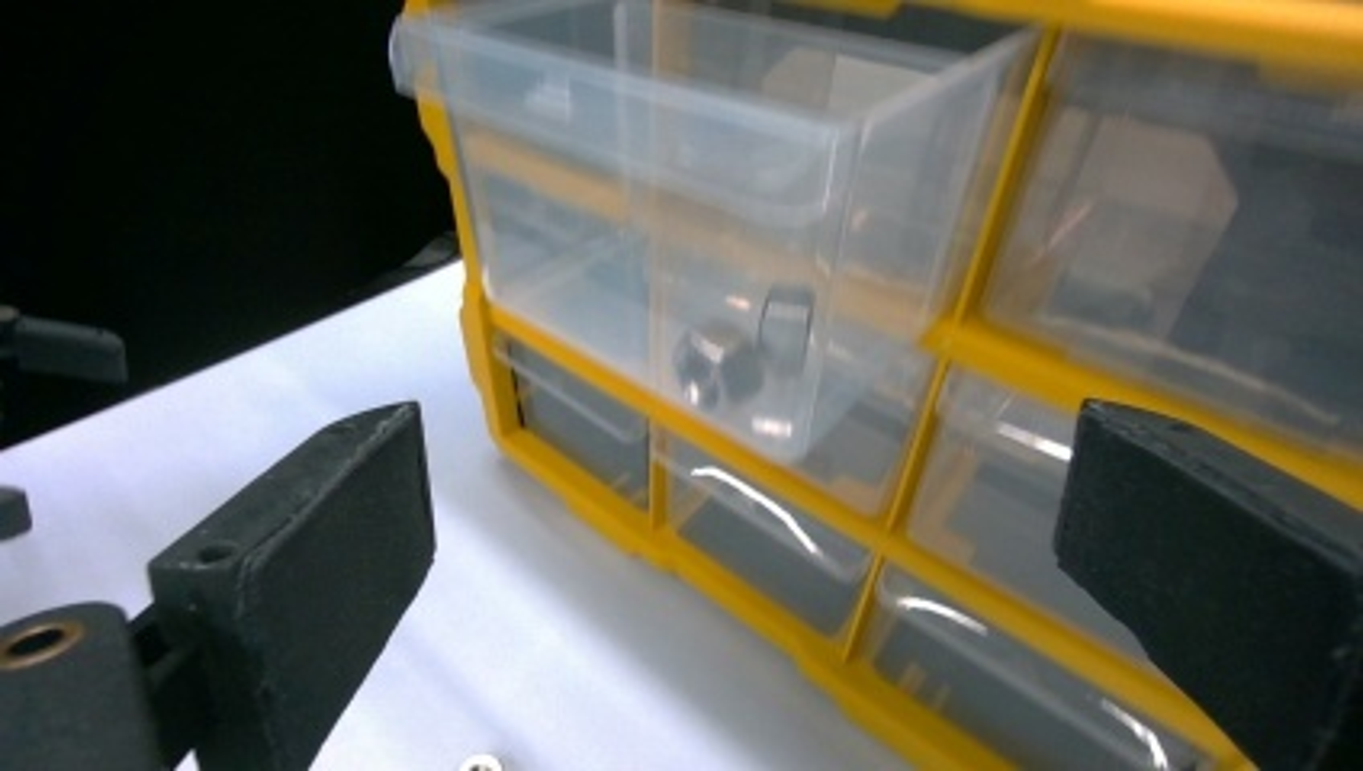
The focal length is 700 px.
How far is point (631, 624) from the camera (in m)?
0.365
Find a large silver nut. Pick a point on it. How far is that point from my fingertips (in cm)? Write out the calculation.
Where the fingertips would meet: pixel (735, 425), depth ≈ 11.2 cm
Large silver nut: pixel (718, 361), depth ≈ 16.1 cm
Forward = object depth - fingertip depth = 16.1 - 11.2 = 4.9 cm
Right of the fingertips ≈ 0.0 cm
Down from the fingertips ≈ -1.2 cm
Distance = sqrt(forward^2 + right^2 + down^2) = sqrt(4.9^2 + 0.0^2 + (-1.2)^2) = 5.0 cm
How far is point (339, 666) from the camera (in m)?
0.072
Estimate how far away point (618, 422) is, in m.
0.343
